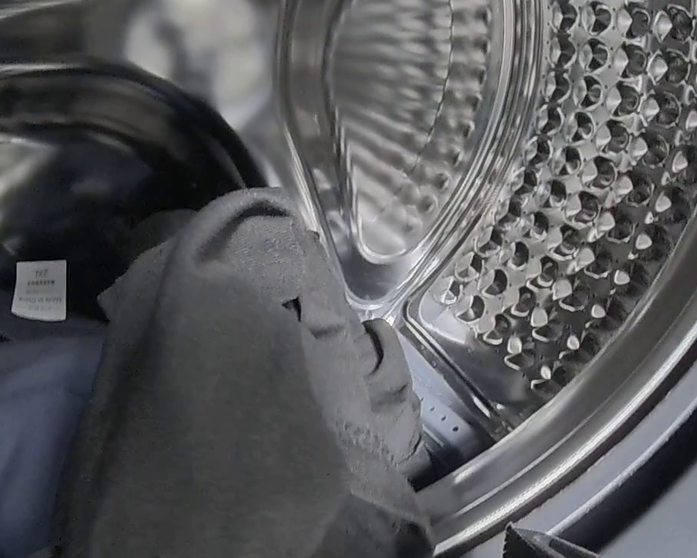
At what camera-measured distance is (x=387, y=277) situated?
33.9 cm

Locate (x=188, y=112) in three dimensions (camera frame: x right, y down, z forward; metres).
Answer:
(-0.090, -0.098, 0.213)

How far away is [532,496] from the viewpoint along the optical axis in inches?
4.65

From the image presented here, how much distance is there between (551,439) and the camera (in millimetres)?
135

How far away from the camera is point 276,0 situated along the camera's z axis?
7.78 inches

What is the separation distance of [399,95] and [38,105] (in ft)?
0.75

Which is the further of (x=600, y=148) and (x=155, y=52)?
(x=600, y=148)

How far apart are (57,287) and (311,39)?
0.20 m

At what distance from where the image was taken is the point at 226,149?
9.13 inches

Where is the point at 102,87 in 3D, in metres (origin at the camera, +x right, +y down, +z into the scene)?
(-0.133, -0.111, 0.188)

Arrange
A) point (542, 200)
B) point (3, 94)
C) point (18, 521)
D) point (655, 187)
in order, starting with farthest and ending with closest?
1. point (542, 200)
2. point (655, 187)
3. point (3, 94)
4. point (18, 521)

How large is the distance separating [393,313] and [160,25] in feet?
0.87

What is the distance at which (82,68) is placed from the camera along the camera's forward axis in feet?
0.58

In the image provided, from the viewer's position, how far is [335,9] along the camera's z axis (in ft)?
0.70

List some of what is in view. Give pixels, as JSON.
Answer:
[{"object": "grey garment", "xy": [230, 486]}]

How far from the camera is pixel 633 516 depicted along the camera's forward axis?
0.10 m

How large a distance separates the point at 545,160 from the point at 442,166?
0.264 feet

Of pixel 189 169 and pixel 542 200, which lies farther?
pixel 542 200
